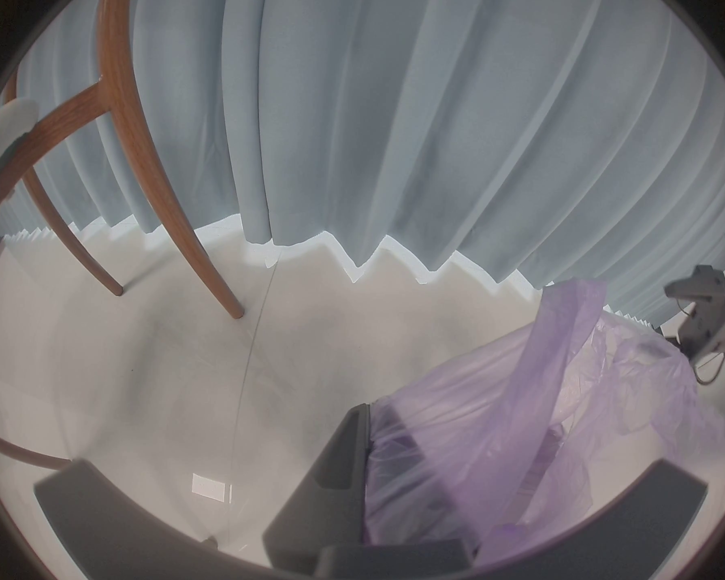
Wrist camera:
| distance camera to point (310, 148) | 30.3 cm. |
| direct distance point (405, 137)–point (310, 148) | 15.5 cm. |
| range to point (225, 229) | 47.2 cm. |
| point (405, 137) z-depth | 25.6 cm. |
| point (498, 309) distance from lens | 51.5 cm. |
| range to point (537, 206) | 35.4 cm. |
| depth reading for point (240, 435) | 26.3 cm. |
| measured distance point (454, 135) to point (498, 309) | 44.8 cm. |
